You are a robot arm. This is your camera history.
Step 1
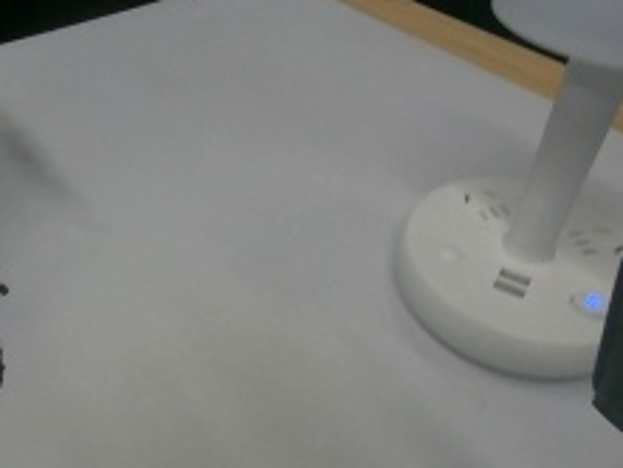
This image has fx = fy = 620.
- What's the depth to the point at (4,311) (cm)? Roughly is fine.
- 29 centimeters.
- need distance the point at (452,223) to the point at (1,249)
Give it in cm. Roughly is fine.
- 24 centimeters.
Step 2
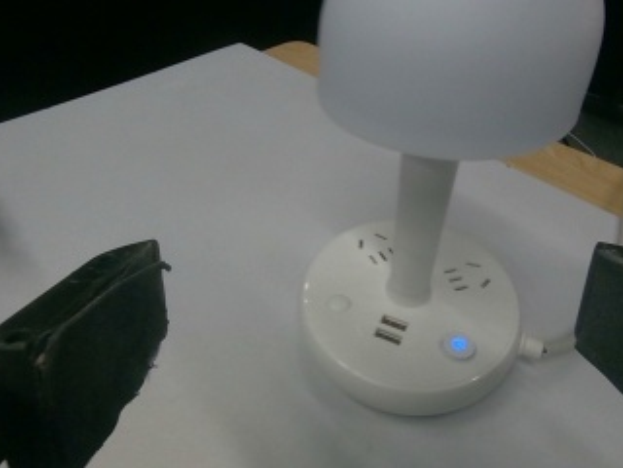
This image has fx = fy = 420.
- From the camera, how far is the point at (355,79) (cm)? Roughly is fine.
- 12 centimeters.
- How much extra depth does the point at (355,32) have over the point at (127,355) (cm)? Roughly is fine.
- 5 centimeters.
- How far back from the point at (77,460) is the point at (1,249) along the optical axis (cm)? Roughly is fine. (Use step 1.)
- 8 centimeters.
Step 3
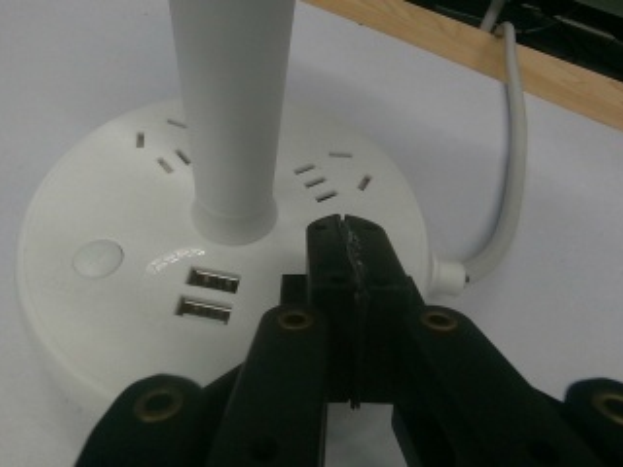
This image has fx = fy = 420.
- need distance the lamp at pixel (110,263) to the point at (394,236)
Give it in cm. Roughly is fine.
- 8 centimeters.
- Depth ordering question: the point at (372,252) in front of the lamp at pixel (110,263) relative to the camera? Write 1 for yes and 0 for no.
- 1
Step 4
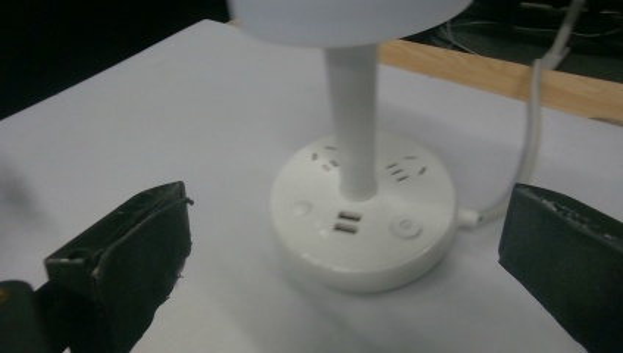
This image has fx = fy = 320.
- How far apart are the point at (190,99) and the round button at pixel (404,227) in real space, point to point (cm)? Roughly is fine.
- 29 centimeters.
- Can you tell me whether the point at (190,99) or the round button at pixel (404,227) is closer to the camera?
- The round button at pixel (404,227).
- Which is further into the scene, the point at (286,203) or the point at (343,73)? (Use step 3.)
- The point at (343,73).
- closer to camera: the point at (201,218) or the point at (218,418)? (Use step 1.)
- The point at (218,418).
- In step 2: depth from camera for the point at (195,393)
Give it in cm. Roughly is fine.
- 22 centimeters.
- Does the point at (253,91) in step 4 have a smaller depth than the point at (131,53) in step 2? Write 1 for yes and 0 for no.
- 1
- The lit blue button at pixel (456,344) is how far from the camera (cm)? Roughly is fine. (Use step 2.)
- 20 centimeters.
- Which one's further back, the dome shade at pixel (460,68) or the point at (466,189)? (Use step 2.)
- The point at (466,189).
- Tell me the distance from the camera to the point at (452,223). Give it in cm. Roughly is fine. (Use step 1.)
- 32 centimeters.
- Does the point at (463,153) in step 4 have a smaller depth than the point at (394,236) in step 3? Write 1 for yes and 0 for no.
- 0
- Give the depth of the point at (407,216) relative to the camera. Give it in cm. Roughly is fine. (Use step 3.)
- 13 centimeters.
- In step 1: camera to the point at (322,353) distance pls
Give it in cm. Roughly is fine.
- 29 centimeters.
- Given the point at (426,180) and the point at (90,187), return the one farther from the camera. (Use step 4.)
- The point at (90,187).
